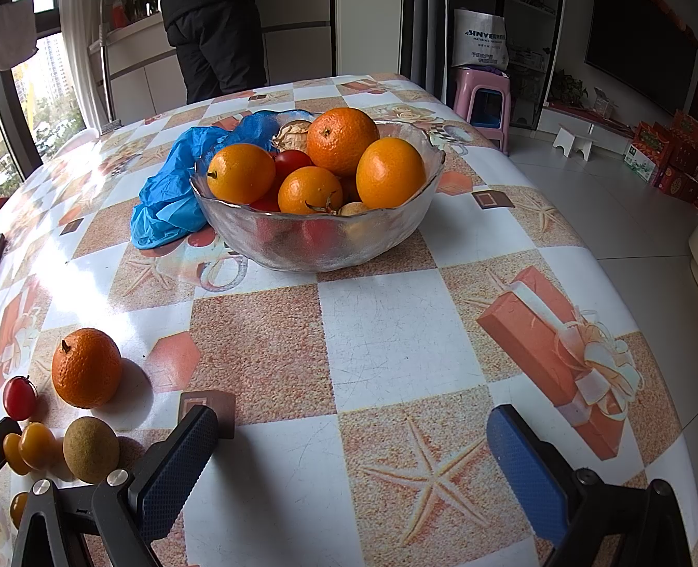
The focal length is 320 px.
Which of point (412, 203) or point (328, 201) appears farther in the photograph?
point (328, 201)

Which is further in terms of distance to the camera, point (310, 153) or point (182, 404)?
point (310, 153)

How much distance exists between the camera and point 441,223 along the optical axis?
0.18m

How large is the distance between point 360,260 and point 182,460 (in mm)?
106

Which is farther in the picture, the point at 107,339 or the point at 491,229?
the point at 491,229

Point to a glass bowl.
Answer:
[318,238]

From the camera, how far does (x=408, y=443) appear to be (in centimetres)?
10.2

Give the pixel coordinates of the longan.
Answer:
(90,449)

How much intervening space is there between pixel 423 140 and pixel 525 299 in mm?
99

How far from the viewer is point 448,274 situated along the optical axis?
6.13 inches

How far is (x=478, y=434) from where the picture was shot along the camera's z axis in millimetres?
102

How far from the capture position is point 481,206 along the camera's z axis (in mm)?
189

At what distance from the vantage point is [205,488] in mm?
89

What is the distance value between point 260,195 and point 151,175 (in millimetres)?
185

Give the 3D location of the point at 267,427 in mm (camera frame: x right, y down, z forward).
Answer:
(-30, 52, 106)

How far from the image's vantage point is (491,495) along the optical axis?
0.282ft

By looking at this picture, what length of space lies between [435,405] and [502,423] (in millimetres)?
28

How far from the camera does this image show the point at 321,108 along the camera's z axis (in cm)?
34.2

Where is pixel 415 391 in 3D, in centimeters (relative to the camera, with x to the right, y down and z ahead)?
(2.6, 4.1, 11.5)
